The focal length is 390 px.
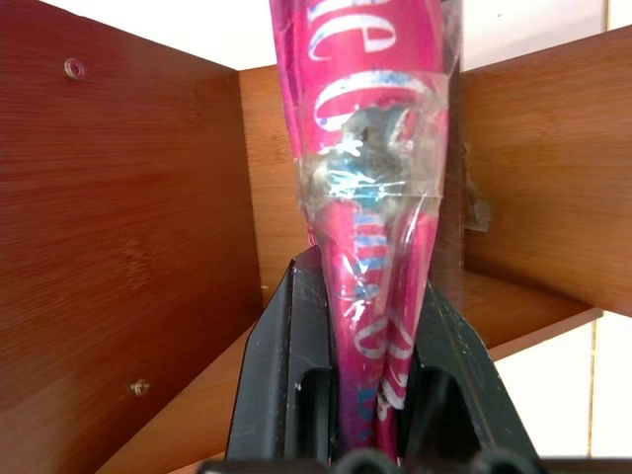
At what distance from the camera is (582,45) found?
23.3 cm

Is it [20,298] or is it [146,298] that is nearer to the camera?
[20,298]

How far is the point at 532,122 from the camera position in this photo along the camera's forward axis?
0.891 ft

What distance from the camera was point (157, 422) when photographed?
0.671 feet

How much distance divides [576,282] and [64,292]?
0.997 ft

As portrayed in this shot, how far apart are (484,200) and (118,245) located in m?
0.273

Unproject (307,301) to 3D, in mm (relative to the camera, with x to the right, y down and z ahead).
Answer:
(-2, 12, 72)

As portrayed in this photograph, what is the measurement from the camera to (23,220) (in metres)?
0.147

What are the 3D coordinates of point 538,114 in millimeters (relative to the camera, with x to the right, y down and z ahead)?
(154, -86, 267)

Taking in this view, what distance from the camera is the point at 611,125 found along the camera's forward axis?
0.227m

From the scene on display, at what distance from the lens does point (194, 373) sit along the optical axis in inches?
9.50

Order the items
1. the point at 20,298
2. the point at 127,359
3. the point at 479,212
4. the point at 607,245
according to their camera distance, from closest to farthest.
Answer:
the point at 20,298, the point at 127,359, the point at 607,245, the point at 479,212

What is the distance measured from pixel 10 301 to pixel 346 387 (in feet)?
0.466

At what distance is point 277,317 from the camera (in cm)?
7.0

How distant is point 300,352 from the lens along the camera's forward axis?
0.063 metres

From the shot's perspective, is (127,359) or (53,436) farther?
(127,359)

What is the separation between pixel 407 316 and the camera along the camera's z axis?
6.1cm

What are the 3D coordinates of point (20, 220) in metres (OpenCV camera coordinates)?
(-0.112, -0.007, 0.146)

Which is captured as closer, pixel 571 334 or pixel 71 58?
pixel 71 58

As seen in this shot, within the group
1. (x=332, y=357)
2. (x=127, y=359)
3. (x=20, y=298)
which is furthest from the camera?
(x=127, y=359)

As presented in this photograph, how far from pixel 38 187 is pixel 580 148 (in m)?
0.297

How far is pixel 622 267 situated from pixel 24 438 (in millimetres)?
319
